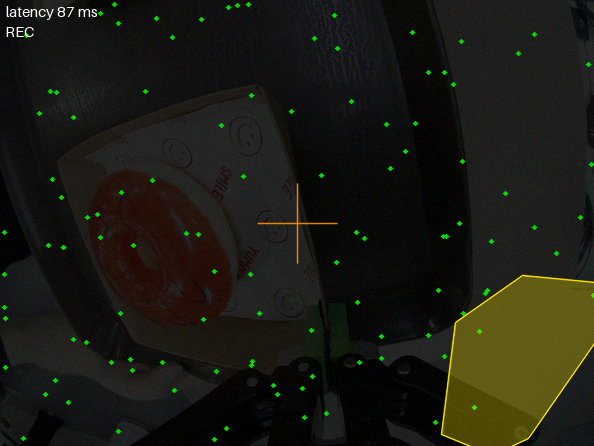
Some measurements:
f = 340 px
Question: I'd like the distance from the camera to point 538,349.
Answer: 49.7 cm.

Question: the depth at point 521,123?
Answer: 34.5 cm.

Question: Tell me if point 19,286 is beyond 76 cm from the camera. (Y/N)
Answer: Y.

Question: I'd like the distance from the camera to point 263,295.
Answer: 19.0 cm.

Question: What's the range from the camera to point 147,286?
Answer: 16.7 cm.

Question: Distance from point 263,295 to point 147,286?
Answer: 6.6 cm.

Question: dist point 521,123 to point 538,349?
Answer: 43.6 cm.

